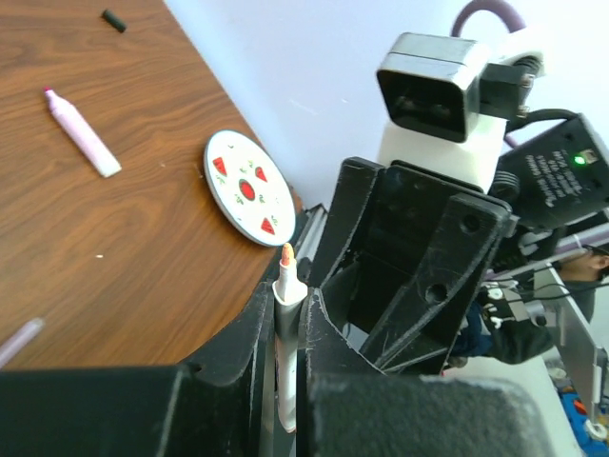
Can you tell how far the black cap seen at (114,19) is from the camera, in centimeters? 50.3
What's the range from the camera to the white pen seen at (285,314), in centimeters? 13.1
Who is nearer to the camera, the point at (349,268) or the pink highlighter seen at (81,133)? point at (349,268)
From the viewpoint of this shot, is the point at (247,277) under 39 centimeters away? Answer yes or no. No
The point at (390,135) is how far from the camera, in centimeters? 19.8
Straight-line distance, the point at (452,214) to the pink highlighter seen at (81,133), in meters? 0.378
